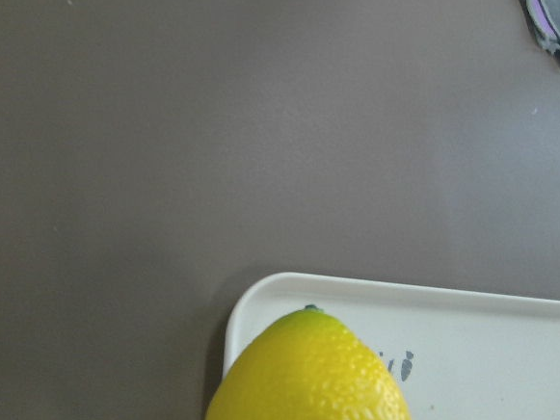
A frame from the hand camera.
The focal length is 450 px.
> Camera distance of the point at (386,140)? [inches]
12.3 in
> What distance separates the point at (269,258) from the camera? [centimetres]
25.0 cm
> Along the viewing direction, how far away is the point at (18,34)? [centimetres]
23.1 cm
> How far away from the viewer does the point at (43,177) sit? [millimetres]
215 mm
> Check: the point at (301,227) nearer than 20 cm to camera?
no
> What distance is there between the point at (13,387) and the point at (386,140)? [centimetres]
25.7 cm
